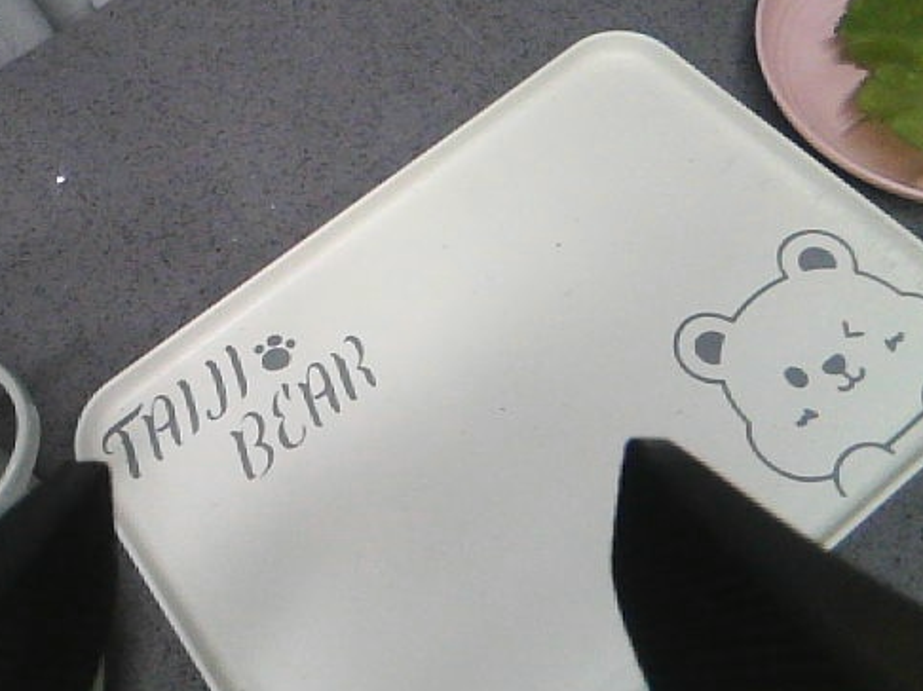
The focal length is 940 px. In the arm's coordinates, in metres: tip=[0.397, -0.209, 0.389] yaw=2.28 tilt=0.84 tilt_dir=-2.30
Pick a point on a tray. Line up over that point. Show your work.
Tray: pixel (363, 462)
Spot straight below the gripper: (450, 662)
Error right in the image ≈ -0.037 m
Error up in the image ≈ 0.087 m
Image right, in the arm's axes = (cos(yaw), sin(yaw)) = (cos(2.28), sin(2.28)) = (-0.651, 0.759)
Image up, in the arm's axes = (-sin(yaw), cos(yaw)) = (-0.759, -0.651)
Move = error right · image right + error up · image up = -0.037 · (-0.651, 0.759) + 0.087 · (-0.759, -0.651) = (-0.042, -0.085) m
New position = tip + move = (0.397, -0.209) + (-0.042, -0.085) = (0.355, -0.294) m
Distance to move = √((-0.042)² + (-0.085)²) = 0.095 m
Lined up before moving (within 0.02 m)? 0.095 ≥ 0.02, so no
